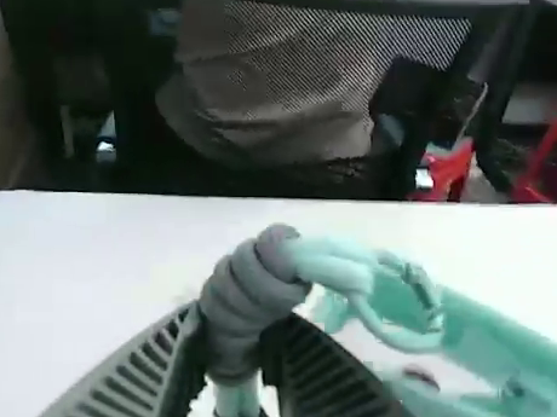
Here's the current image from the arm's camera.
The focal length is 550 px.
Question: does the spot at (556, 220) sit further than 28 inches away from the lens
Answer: no

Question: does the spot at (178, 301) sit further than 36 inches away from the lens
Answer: no

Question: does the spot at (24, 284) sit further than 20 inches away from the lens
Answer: no

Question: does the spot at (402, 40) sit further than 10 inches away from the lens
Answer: yes

